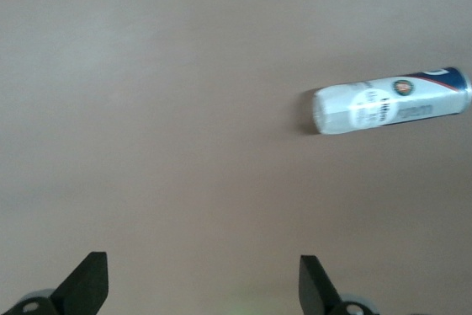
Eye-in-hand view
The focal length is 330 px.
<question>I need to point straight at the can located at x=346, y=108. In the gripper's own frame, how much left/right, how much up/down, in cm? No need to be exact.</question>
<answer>Aligning the claw with the can located at x=346, y=108 in the gripper's own frame takes 19 cm right and 10 cm up.</answer>
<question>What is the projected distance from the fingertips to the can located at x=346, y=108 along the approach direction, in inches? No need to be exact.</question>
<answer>Something like 13 in.</answer>
